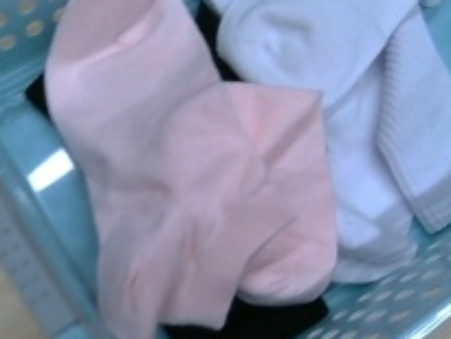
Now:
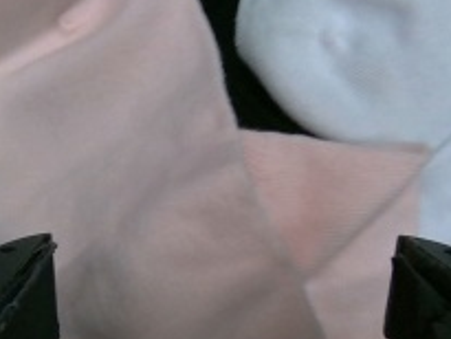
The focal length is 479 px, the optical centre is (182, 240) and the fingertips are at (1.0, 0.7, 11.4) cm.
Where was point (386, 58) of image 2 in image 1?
[299, 53]
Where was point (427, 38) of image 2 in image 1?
[320, 43]
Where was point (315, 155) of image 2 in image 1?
[261, 91]
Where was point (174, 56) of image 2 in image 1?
[183, 51]
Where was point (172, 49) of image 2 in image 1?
[182, 48]
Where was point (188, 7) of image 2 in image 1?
[189, 28]
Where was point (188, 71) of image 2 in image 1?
[191, 58]
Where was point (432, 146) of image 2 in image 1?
[326, 93]
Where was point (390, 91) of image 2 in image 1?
[303, 71]
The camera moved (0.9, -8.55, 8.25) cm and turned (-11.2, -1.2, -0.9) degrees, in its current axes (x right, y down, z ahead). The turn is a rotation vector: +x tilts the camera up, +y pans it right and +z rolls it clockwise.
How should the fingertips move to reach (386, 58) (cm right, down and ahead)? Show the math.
Same point in image 1: (299, 53)
Lens distortion: small
With the camera's turn undone = (299, 53) rotated by (11.2, 1.2, 0.9) degrees = (327, -65)
Disparity in y = -65 - 58 = -123 px
Pixels from centre = -65 - 240 = -305 px
Depth = (focal length × move down - pixels from centre × move ahead) / disparity = (479 × (-8.55) - (-305) × 8.25) / (-123) = (-4095.45 - (-2516.25)) / (-123) = -1579.2 / (-123) = 12.8 cm
Right of the camera = (x - centre x) × depth / focal length = (386 - 182) × 12.8 / 479 = 5.5 cm
Down from the camera = (y - centre y) × depth / focal length = (58 - 240) × 12.8 / 479 = -4.9 cm
Offset = (right, down, depth) - fingertips = (5.5, -4.9, 12.8) - (1.0, 0.7, 11.4) = (4.5, -5.6, 1.4) cm
Between the fingers? no
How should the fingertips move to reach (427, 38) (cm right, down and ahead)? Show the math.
Same point in image 1: (320, 43)
Lens distortion: small
With the camera's turn undone = (320, 43) rotated by (11.2, 1.2, 0.9) degrees = (351, -77)
Disparity in y = -77 - 38 = -115 px
Pixels from centre = -77 - 240 = -317 px
Depth = (focal length × move down - pixels from centre × move ahead) / disparity = (479 × (-8.55) - (-317) × 8.25) / (-115) = (-4095.45 - (-2615.25)) / (-115) = -1480.2 / (-115) = 12.9 cm
Right of the camera = (x - centre x) × depth / focal length = (427 - 182) × 12.9 / 479 = 6.6 cm
Down from the camera = (y - centre y) × depth / focal length = (38 - 240) × 12.9 / 479 = -5.4 cm
Offset = (right, down, depth) - fingertips = (6.6, -5.4, 12.9) - (1.0, 0.7, 11.4) = (5.6, -6.1, 1.5) cm
Between the fingers? no
